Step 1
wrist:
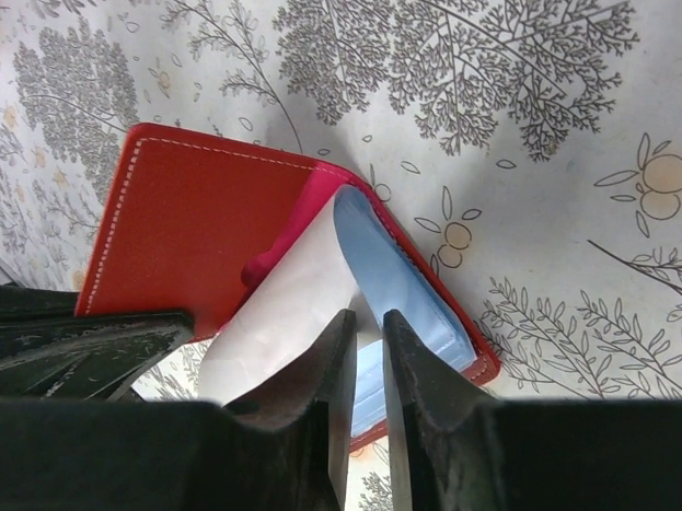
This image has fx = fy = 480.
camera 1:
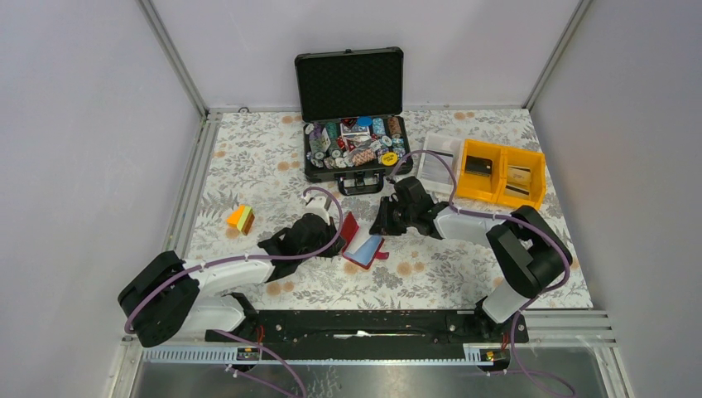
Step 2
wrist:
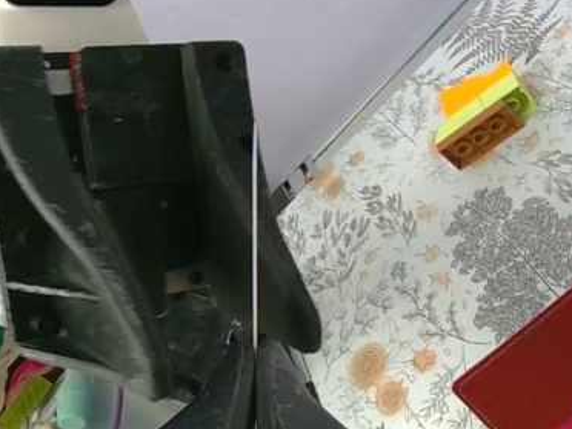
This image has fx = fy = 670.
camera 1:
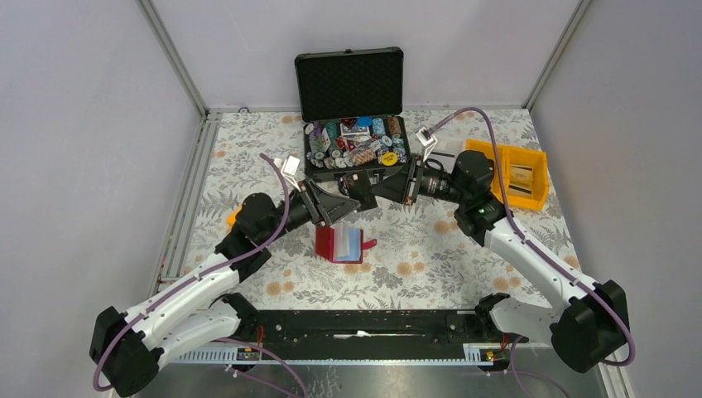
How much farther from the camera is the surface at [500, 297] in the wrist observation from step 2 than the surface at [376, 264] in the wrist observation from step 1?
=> 327 mm.
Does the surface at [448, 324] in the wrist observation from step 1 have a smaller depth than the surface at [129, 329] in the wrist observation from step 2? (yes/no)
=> Yes.
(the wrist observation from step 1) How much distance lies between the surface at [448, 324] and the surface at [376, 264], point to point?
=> 31 mm.
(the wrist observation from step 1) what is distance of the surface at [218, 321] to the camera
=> 208 mm.
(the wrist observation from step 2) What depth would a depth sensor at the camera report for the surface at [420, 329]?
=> 521 mm.
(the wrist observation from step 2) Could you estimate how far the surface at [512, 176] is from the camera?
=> 533 mm.
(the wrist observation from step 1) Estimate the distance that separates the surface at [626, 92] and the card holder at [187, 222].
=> 133 mm.
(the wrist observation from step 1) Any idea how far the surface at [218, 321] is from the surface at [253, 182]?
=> 78 mm.
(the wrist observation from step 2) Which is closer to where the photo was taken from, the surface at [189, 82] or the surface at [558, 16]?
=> The surface at [189, 82].
